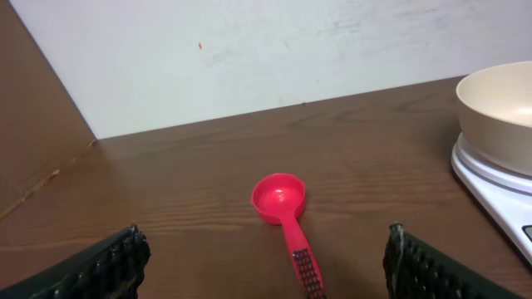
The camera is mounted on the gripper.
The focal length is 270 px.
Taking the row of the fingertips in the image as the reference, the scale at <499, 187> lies above it.
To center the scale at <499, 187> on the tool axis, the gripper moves 233 mm right and 79 mm down.
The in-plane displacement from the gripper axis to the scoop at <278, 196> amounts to 14 mm right and 137 mm down.
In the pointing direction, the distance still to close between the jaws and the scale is 154 mm.
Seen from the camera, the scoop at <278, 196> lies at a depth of 351 mm.
